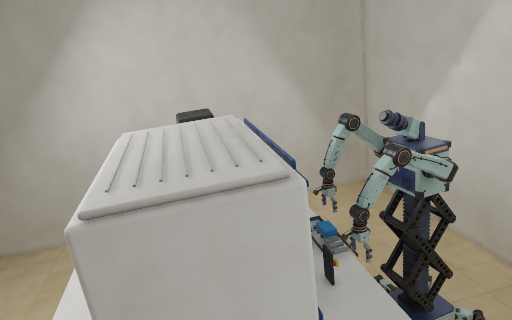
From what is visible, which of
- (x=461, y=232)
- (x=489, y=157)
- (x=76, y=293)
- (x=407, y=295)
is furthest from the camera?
(x=461, y=232)

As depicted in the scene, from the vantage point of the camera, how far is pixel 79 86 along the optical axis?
12.652ft

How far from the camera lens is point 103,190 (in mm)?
1373

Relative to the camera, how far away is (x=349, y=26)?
4.35 meters

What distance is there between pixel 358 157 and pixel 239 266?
3.84 meters

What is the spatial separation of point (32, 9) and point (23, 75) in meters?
0.66

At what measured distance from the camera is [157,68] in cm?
398.5

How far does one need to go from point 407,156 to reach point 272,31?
2.99 m

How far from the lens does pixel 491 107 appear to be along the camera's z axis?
2.84m

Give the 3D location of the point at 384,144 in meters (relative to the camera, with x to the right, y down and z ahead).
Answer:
(0.757, -0.091, 2.120)

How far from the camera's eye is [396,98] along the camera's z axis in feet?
13.26

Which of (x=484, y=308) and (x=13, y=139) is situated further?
(x=13, y=139)

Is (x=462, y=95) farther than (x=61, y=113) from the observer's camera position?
No

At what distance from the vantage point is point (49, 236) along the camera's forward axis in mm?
4227

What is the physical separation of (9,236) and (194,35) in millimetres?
3115

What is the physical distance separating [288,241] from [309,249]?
0.330ft

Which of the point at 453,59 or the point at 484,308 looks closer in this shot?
the point at 484,308

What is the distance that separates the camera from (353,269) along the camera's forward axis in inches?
78.36

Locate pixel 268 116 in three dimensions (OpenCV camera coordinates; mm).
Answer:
(154, -536, 4431)

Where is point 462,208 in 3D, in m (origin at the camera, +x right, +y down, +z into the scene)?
(1.929, 0.453, 3.360)

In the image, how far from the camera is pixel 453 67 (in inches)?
123.57

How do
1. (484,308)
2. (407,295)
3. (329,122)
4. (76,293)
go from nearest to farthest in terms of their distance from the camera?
(76,293), (407,295), (484,308), (329,122)

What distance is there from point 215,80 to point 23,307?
115.26 inches
